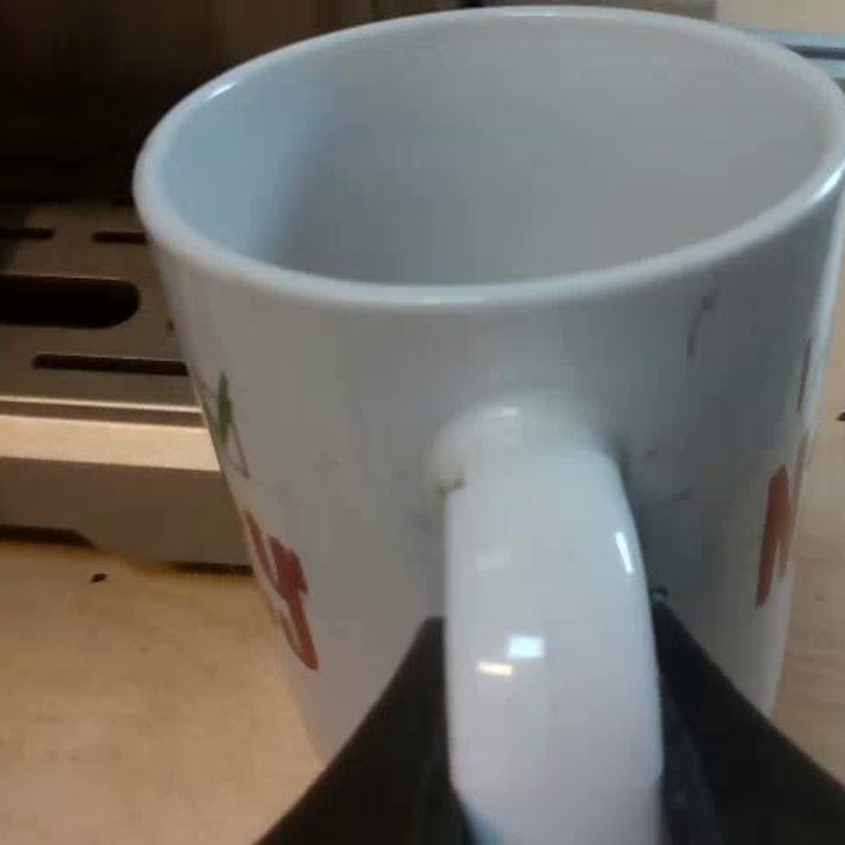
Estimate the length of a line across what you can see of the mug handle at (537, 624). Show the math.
True size ≈ 1.6 cm
Opposite edges: (446, 630), (648, 617)
Size in the image = √((648 - 446)² + (630 - 617)²) = 202 px
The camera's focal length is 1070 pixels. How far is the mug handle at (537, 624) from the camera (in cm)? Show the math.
Distance from the camera = focal length · true size / size in the image = 1070 · 1.6 / 202 = 8.5 cm
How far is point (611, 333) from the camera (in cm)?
9.9
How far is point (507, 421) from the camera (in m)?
0.10
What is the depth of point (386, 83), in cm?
15.3
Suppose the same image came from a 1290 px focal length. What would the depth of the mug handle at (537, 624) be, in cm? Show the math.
Distance from the camera = focal length · true size / size in the image = 1290 · 1.6 / 202 = 10.2 cm
